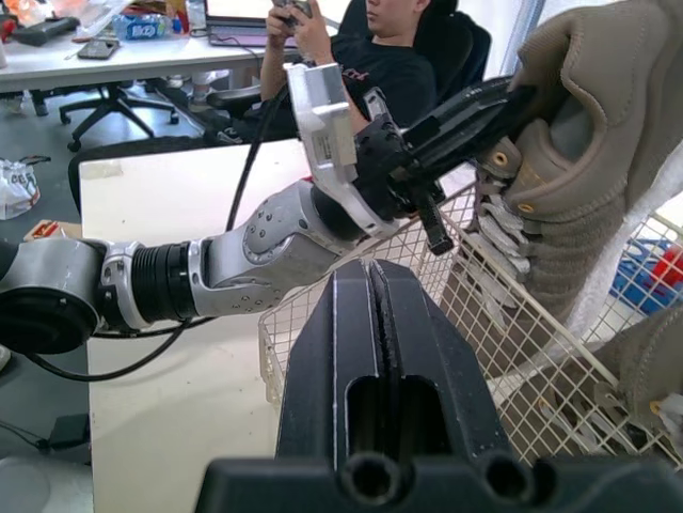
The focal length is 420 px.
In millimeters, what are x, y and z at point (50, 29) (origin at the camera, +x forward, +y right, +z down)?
(1116, -778, -614)

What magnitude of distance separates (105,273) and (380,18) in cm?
95.9

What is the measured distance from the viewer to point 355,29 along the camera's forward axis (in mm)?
1166

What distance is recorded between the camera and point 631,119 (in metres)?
0.18

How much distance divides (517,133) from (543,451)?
0.629 feet

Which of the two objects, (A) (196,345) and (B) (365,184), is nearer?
(B) (365,184)

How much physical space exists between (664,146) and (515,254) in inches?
3.43

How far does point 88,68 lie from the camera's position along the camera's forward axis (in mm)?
1037

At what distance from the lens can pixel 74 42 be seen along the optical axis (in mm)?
1143

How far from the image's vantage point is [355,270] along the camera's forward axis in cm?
8.4

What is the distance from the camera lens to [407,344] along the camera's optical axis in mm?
67

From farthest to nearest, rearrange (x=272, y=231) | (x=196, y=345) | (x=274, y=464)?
(x=196, y=345), (x=272, y=231), (x=274, y=464)

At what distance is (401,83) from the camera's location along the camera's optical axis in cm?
97.3

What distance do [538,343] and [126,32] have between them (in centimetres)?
142.6

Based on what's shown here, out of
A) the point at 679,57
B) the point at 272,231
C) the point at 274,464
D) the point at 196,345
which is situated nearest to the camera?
the point at 274,464

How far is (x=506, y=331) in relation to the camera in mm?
273

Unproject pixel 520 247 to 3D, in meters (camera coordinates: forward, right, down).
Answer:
(0.240, 0.104, -0.006)

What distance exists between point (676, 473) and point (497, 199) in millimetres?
206

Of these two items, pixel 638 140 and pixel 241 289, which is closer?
pixel 638 140

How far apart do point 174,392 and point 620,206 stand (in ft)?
1.19

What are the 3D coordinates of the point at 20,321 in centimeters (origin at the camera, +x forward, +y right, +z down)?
(26.3, -20.3, 4.0)

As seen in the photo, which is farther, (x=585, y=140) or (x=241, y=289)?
(x=241, y=289)

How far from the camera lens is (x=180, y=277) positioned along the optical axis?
0.947ft
